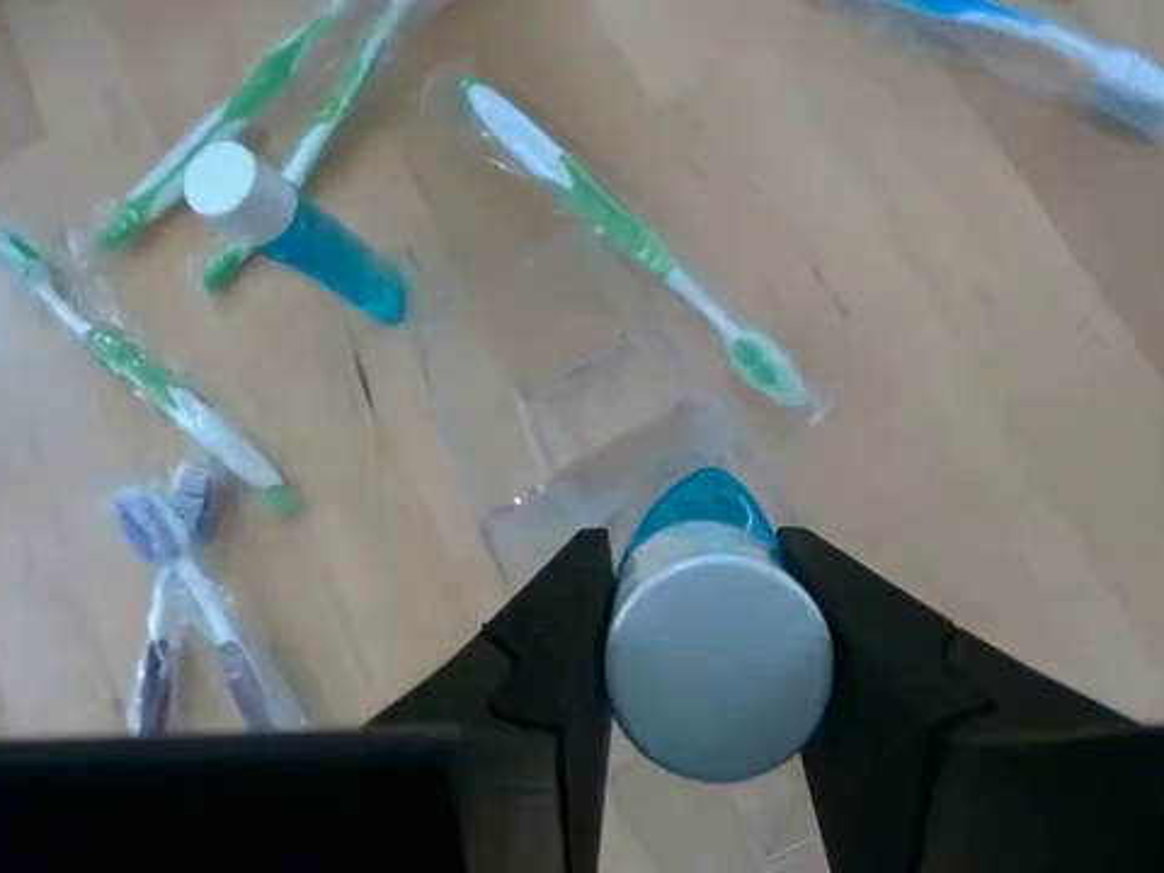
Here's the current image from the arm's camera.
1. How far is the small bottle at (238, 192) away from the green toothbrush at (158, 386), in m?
0.128 meters or so.
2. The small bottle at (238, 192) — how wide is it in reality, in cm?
Something like 1.9 centimeters.
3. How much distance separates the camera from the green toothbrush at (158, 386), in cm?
The depth is 30.5 centimeters.
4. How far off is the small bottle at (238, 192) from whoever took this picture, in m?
Around 0.215 meters.
